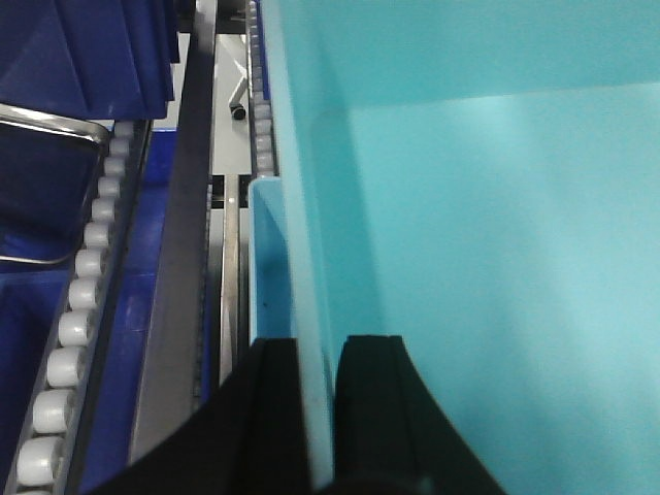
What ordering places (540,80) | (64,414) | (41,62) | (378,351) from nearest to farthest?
(378,351) → (540,80) → (64,414) → (41,62)

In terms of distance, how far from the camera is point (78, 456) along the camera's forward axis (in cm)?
37.0

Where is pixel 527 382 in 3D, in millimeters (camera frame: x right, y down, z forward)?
(80, 60, 195)

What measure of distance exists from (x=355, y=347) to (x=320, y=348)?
0.015 metres

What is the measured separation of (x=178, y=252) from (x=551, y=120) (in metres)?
0.317

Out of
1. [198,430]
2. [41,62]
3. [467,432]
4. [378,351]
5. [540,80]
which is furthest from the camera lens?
[41,62]

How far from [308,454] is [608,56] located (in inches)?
8.92

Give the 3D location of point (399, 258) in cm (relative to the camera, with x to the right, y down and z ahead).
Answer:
(3.4, 1.4, 20.9)

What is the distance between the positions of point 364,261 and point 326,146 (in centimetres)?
5.8

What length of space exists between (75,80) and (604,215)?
0.530 meters

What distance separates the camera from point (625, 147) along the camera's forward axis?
21.8 cm

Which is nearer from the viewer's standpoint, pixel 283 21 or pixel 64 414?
pixel 283 21

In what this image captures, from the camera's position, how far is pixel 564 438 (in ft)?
0.618

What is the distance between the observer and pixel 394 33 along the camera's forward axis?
221 millimetres

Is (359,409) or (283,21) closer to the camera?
(359,409)

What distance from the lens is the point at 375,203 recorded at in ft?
0.710

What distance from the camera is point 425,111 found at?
0.236 m

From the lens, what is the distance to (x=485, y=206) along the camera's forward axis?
210 mm

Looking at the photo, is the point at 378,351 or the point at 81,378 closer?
the point at 378,351

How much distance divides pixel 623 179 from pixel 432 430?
0.580 ft

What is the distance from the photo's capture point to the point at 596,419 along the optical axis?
190mm

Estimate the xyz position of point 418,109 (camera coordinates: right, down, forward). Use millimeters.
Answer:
(47, -54, 238)

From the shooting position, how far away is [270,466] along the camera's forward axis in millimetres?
76
